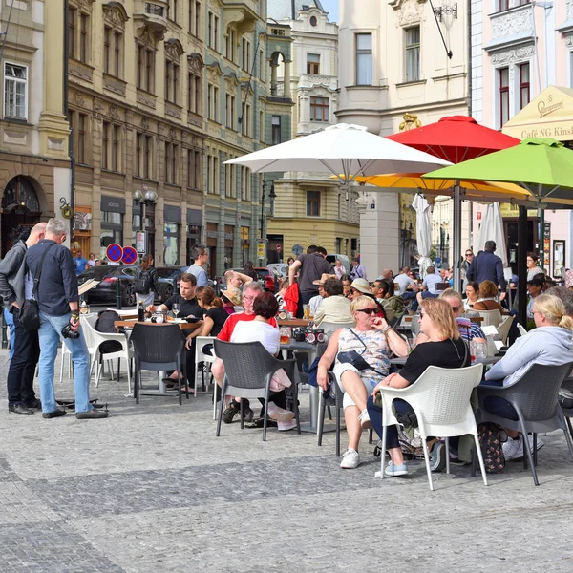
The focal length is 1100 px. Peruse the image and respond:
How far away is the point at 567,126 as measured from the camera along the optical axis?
1439cm

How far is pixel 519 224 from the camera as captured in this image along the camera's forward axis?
15.0 meters

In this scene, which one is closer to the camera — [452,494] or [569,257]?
[452,494]

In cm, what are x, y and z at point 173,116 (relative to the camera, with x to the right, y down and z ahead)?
(-536, -807, 5188)

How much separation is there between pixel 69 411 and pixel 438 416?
16.3 ft

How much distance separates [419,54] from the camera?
124ft

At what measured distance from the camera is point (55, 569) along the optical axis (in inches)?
224

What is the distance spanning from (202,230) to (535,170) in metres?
44.6

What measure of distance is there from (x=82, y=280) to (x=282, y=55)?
52781 mm

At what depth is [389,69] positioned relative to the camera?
3866 cm

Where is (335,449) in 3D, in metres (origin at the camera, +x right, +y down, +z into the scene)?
(0.43, 1.41, 9.50)

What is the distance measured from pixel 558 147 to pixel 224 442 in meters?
5.34

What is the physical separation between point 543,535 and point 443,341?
2.01m

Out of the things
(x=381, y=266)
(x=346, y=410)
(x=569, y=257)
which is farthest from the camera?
(x=381, y=266)

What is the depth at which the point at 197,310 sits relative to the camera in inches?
530

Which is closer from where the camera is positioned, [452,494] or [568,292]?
[452,494]

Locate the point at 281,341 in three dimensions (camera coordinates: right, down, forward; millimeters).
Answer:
(-52, 540, 10773)

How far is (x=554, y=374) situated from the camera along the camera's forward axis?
8.22 meters

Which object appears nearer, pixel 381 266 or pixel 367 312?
pixel 367 312

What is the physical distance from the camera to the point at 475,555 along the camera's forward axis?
6.03 metres

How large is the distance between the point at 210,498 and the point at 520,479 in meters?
2.47

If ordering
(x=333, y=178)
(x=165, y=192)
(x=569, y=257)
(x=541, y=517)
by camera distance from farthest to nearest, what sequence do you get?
(x=165, y=192) > (x=569, y=257) > (x=333, y=178) > (x=541, y=517)

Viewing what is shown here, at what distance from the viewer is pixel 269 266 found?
46.6 metres
